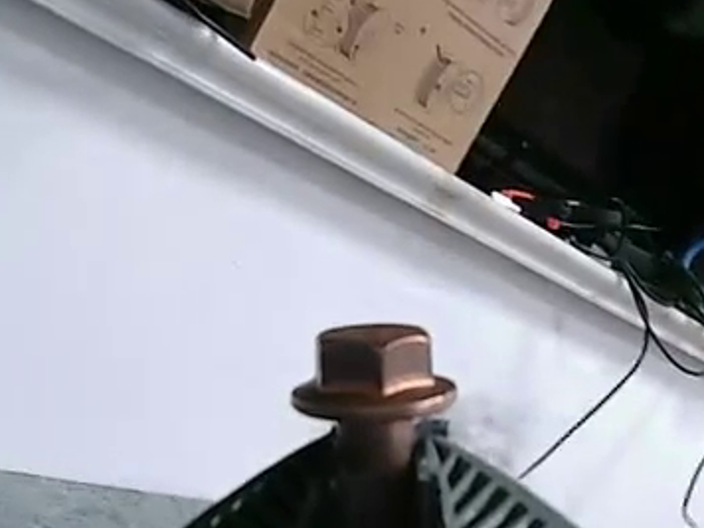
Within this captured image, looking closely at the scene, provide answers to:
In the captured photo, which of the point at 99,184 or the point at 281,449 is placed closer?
the point at 99,184

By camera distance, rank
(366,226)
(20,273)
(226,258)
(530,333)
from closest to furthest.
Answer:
(20,273), (226,258), (366,226), (530,333)

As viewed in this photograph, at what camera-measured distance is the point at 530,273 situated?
2.216 feet

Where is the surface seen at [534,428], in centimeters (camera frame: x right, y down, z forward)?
(15.6, 14.0, 74.5)

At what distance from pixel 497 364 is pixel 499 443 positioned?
7.6cm

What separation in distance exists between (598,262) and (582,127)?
15.4cm

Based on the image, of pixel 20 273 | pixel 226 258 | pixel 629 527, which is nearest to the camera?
pixel 20 273

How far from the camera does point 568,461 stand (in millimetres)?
754

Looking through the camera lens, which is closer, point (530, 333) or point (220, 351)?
point (220, 351)

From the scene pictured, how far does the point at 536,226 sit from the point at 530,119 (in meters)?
0.145

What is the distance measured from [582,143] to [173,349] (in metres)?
0.409

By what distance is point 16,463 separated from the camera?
0.503 m

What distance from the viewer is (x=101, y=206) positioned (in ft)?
1.576

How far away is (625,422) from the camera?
774 mm

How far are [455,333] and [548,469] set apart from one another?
0.584ft

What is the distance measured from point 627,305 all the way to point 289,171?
1.012ft

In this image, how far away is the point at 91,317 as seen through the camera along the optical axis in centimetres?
49.9

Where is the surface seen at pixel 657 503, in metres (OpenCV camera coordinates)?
(0.299, 0.234, 0.844)

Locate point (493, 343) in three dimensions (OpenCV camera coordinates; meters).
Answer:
(0.109, 0.061, 0.682)

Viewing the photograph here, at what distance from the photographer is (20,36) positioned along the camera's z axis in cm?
43.2

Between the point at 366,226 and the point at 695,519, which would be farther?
the point at 695,519

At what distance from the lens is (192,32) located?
0.442m

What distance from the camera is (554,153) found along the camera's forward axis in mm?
746
